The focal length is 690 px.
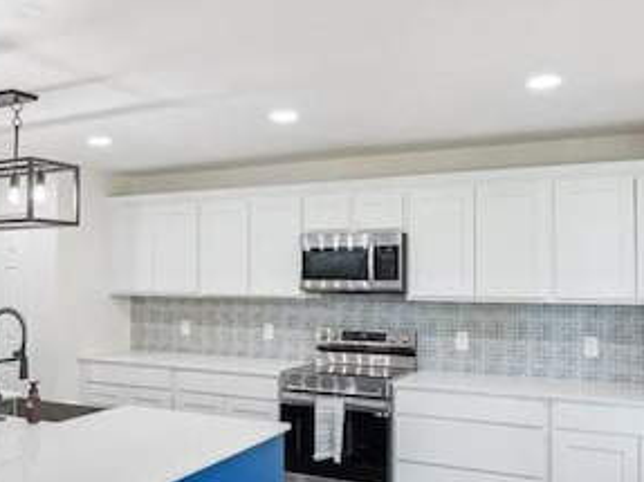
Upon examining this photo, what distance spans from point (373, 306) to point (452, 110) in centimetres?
160

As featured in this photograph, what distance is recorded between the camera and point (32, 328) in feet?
16.8

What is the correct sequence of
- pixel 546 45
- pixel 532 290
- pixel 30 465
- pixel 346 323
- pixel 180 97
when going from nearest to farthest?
pixel 30 465 < pixel 546 45 < pixel 180 97 < pixel 532 290 < pixel 346 323

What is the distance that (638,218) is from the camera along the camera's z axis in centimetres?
390

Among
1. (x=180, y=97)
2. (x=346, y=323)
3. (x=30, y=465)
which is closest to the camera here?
(x=30, y=465)

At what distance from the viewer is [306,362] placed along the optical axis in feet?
16.3

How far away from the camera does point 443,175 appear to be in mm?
4375

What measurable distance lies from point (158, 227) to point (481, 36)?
3389 mm

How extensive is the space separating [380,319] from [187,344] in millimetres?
1703

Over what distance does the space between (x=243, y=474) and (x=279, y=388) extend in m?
1.86

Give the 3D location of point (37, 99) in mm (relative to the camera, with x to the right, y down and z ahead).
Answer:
(-1320, -647, 3166)

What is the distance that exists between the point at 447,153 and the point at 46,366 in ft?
10.9

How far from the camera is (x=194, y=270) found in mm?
5171

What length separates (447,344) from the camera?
458cm

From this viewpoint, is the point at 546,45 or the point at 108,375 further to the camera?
the point at 108,375

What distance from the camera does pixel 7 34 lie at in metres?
2.46

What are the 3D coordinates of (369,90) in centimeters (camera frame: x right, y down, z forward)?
(22, -70, 332)

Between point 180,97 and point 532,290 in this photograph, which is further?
point 532,290

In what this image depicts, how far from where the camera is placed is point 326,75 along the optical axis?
3.06m

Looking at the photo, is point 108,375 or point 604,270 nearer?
point 604,270

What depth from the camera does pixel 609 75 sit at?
3097 millimetres

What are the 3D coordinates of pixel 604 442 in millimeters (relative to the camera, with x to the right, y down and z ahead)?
(1470, 1061, 3607)

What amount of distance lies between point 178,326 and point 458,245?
248cm
